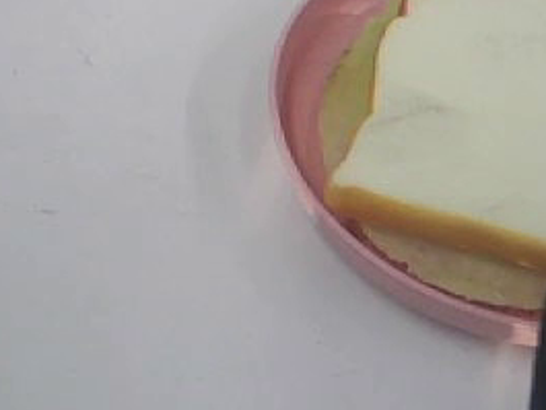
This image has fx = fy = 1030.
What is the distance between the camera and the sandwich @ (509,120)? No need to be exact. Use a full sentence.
From where the picture was taken, the sandwich @ (509,120) is about 40 cm away.
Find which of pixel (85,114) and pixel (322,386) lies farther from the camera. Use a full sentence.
For pixel (85,114) versus pixel (322,386), the deeper object is pixel (85,114).
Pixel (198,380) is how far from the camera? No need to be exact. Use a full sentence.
The z-distance from the camera to pixel (198,380) is 38 cm.
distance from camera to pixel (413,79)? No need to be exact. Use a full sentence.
In this image, the depth of pixel (413,79) is roughly 40 cm.
